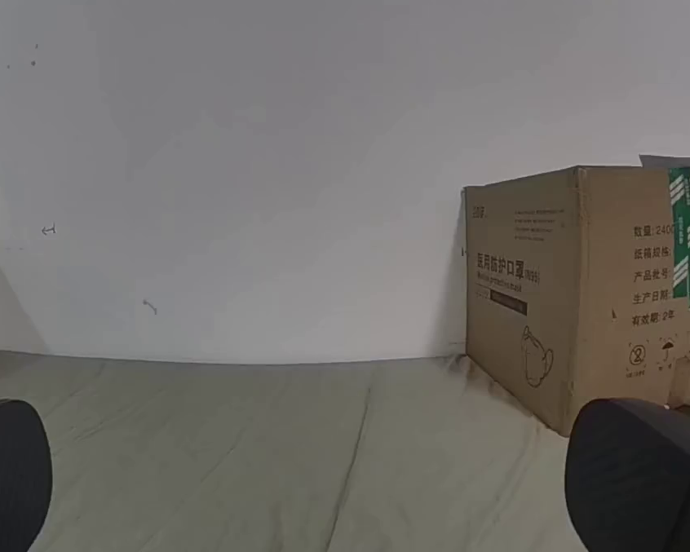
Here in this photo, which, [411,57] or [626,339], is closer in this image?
[626,339]

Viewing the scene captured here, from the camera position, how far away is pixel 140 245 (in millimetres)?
1255

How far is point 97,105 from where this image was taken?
3.904 ft

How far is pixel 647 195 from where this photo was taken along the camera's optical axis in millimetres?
748

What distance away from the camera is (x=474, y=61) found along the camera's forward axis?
1.301 m

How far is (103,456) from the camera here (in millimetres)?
703

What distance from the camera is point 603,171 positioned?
73.7 cm

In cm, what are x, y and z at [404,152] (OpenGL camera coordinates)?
(17.8, 35.4, -131.0)

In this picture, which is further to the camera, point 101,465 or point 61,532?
point 101,465

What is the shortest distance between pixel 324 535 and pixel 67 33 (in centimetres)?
150.8

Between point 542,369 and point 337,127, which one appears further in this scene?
point 337,127

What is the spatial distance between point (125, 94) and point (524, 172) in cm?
125.0

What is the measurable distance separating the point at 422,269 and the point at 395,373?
0.322 m

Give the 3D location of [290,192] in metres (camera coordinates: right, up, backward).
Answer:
(-0.153, 0.234, -1.287)

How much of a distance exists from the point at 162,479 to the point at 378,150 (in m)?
1.014

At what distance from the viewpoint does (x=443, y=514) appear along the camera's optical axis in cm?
59.6

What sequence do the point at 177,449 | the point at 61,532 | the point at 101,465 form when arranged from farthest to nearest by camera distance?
the point at 177,449 → the point at 101,465 → the point at 61,532

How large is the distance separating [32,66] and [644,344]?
180.2cm

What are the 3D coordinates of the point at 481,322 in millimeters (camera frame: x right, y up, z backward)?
(375, -135, -1251)

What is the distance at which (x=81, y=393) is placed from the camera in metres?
0.972

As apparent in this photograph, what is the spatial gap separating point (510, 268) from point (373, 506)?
0.646 metres

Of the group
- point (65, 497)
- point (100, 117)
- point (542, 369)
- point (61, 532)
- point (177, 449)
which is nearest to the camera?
point (61, 532)

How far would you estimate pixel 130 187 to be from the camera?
123.2 cm
